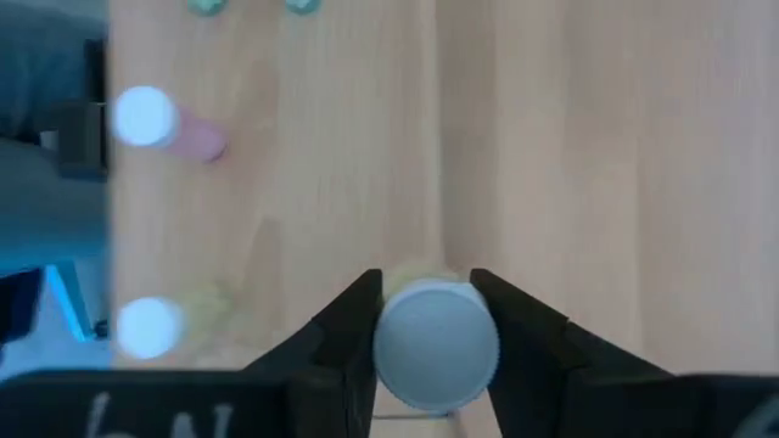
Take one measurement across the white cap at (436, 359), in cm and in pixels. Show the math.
Real size ~ 2.6 cm
Endpoints: (436, 281), (436, 410)
Apparent size = 410 - 281 = 129 px
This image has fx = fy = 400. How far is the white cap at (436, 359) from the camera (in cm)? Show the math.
Distance from the camera = focal length * real size / apparent size = 400 * 2.6 / 129 = 8.1 cm
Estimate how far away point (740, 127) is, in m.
0.271
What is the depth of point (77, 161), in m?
0.224
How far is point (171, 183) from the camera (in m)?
0.233
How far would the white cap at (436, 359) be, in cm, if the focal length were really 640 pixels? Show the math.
Distance from the camera = focal length * real size / apparent size = 640 * 2.6 / 129 = 12.9 cm
